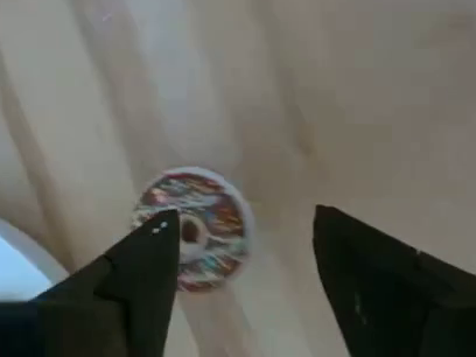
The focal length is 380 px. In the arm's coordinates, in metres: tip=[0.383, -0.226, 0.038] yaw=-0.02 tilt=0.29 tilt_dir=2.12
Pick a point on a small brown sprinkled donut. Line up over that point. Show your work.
Small brown sprinkled donut: at (193, 228)
Going straight down, the gripper lands at: (251, 186)
Error right in the picture: about -0.021 m
Error up in the picture: about -0.013 m
Picture right, in the arm's axes = (cos(yaw), sin(yaw)) = (cos(-0.02), sin(-0.02)) = (1.000, -0.020)
Picture up, in the arm's axes = (-sin(yaw), cos(yaw)) = (0.020, 1.000)
Move = error right * picture right + error up * picture up = -0.021 * (1.000, -0.020) + (-0.013) * (0.020, 1.000) = (-0.021, -0.013) m
Target = tip + move = (0.383, -0.226) + (-0.021, -0.013) = (0.362, -0.239) m
Length of the move = sqrt((-0.021)^2 + (-0.013)^2) = 0.025 m
Lined up to begin with (within 0.02 m)? 0.025 >= 0.02, so no
